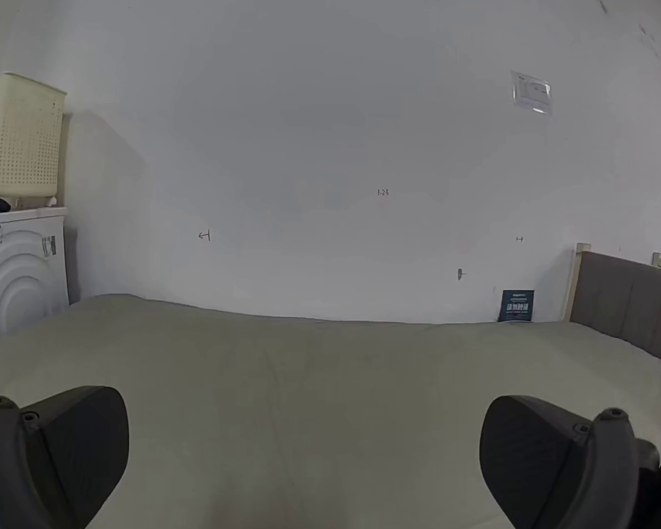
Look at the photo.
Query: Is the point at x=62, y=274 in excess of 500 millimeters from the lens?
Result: yes
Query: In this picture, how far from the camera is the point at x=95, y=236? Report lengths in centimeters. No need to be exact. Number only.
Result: 107
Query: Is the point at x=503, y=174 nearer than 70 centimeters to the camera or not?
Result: no
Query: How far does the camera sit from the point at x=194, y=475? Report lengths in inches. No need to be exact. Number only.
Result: 14
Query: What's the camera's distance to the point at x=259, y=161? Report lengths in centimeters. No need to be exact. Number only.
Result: 106
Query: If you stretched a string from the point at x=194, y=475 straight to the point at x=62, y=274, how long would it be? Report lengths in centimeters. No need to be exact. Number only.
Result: 107
